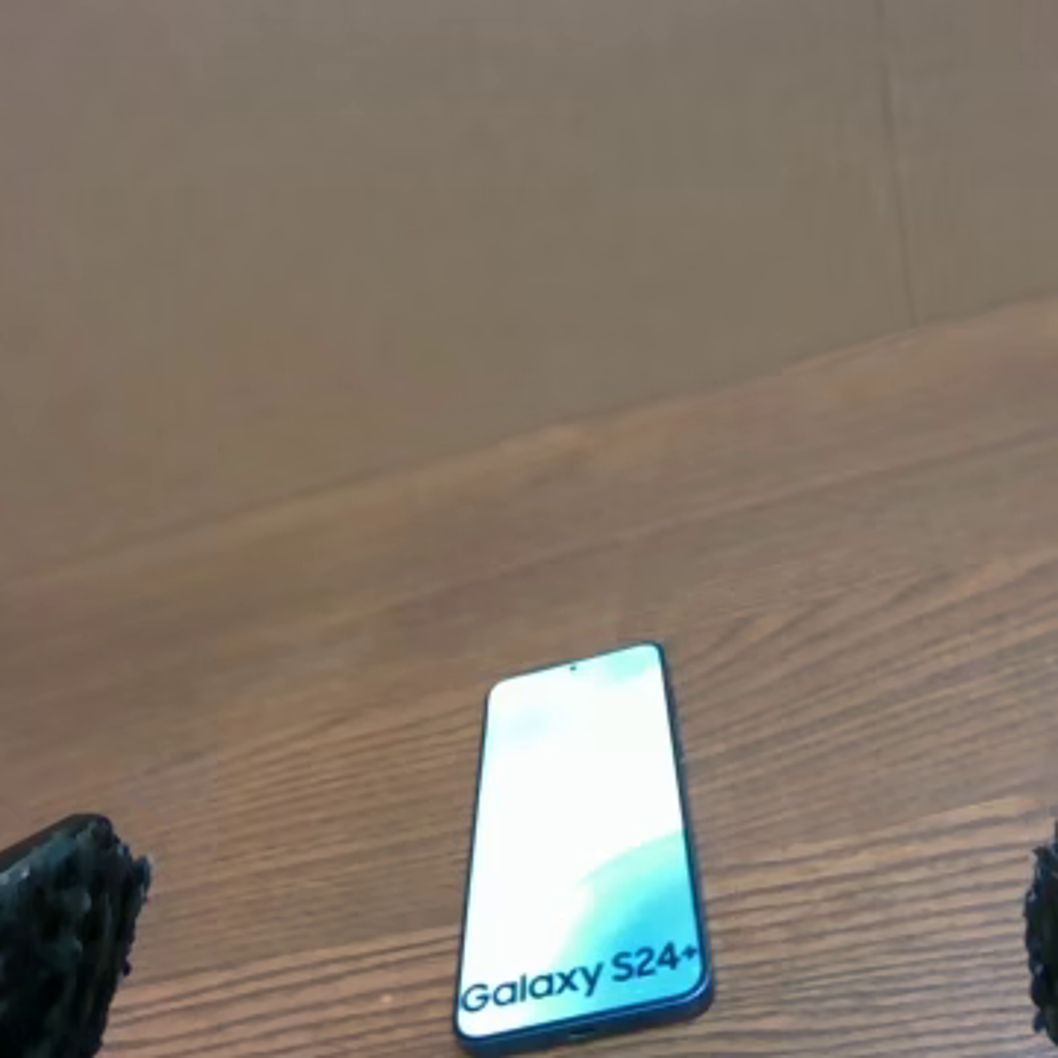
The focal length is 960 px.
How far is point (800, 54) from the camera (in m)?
0.53
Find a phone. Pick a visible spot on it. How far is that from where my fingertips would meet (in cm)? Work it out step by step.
Where the fingertips would meet: at (586, 868), depth ~ 9.5 cm
Phone: at (583, 953), depth ~ 27.3 cm
Forward = object depth - fingertip depth = 27.3 - 9.5 = 17.8 cm
Right of the fingertips ~ -0.3 cm
Down from the fingertips ~ 8.8 cm
Distance = sqrt(forward**2 + right**2 + down**2) = sqrt(17.8**2 + (-0.3)**2 + 8.8**2) = 19.9 cm
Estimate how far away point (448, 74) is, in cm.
53.3
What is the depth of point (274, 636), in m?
0.50
